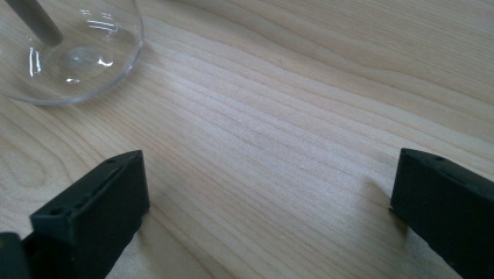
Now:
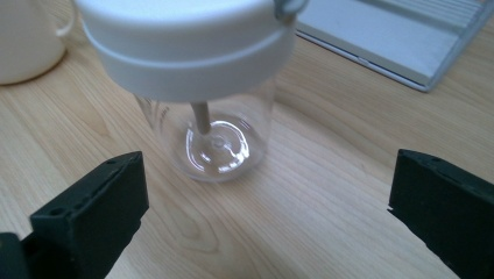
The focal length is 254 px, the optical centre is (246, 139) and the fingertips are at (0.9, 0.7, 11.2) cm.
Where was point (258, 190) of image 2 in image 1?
[134, 108]
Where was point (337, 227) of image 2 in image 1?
[243, 140]
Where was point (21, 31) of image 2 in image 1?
out of view
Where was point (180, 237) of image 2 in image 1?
[14, 188]
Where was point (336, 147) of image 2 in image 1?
[245, 43]
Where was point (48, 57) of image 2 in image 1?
out of view
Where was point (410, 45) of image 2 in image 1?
out of view
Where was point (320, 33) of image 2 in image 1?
out of view
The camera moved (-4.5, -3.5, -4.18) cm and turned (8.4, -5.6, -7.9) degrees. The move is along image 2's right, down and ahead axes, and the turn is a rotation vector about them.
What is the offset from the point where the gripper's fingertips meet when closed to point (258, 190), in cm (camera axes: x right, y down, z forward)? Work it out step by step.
Same point in image 1: (134, 108)
Lens distortion: small
Without the rotation = (134, 108) rotated by (-8.4, 5.6, 7.9) degrees = (166, 133)
Disparity in x = 166 - 258 = -92 px
Pixels from centre = 166 - 246 = -80 px
Depth = (focal length * move right - pixels from centre * move ahead) / disparity = (254 * (-4.5) - (-80) * (-4.18)) / (-92) = (-1143 - 334.4) / (-92) = -1477.4 / (-92) = 16.1 cm
Right of the camera = (x - centre x) * depth / focal length = (258 - 246) * 16.1 / 254 = 0.8 cm
Down from the camera = (y - centre y) * depth / focal length = (190 - 139) * 16.1 / 254 = 3.2 cm
From the fingertips = (right, down, depth) - fingertips = (0.8, 3.2, 16.1) - (0.9, 0.7, 11.2) = (-0.1, 2.5, 4.9) cm
If I closed now, would that point be between the fingertips? no
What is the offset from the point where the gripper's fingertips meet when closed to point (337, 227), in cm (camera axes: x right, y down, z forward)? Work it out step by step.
Same point in image 1: (243, 140)
Lens distortion: small
Without the rotation = (243, 140) rotated by (-8.4, 5.6, 7.9) degrees = (265, 179)
Disparity in x = 265 - 337 = -72 px
Pixels from centre = 265 - 246 = 19 px
Depth = (focal length * move right - pixels from centre * move ahead) / disparity = (254 * (-4.5) - 19 * (-4.18)) / (-72) = (-1143 - (-79.42)) / (-72) = -1063.58 / (-72) = 14.8 cm
Right of the camera = (x - centre x) * depth / focal length = (337 - 246) * 14.8 / 254 = 5.3 cm
Down from the camera = (y - centre y) * depth / focal length = (227 - 139) * 14.8 / 254 = 5.1 cm
From the fingertips = (right, down, depth) - fingertips = (5.3, 5.1, 14.8) - (0.9, 0.7, 11.2) = (4.4, 4.4, 3.6) cm
If I closed now, would that point be between the fingertips? no
